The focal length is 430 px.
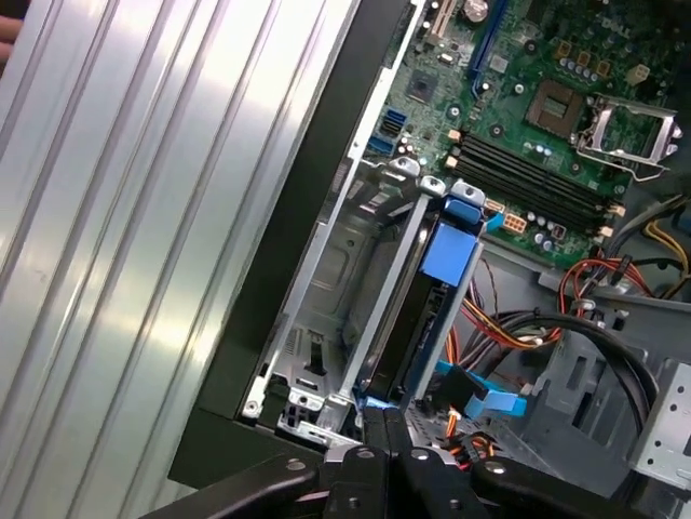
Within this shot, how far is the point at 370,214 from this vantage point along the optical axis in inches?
14.21

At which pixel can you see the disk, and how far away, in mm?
(420, 325), 215 mm

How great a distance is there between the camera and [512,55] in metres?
0.356

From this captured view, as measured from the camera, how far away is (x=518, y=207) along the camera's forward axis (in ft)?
1.178

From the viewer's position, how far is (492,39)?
35.0 centimetres

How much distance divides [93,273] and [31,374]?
9.9cm

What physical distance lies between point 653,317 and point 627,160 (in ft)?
0.458

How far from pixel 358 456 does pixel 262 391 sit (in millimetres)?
95

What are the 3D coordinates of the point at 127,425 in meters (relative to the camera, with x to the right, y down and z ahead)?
(-0.185, 0.136, 0.359)

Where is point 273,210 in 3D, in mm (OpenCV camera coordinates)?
(-32, -24, 188)

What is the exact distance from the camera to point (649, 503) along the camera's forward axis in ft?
0.775

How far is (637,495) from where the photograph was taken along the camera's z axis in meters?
0.237

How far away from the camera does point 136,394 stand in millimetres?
359

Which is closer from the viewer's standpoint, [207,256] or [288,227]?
[288,227]

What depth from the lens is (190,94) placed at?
0.352m

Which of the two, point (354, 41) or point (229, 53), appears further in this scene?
point (229, 53)

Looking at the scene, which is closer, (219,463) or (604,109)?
(219,463)

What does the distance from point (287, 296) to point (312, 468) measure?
0.097m
